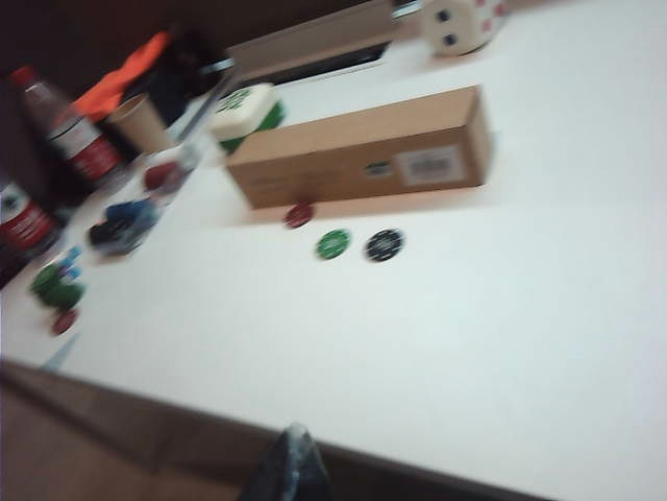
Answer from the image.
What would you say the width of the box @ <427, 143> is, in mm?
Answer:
approximately 91 mm
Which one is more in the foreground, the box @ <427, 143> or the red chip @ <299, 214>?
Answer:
the box
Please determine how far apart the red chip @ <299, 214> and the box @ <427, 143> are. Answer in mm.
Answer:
approximately 178 mm
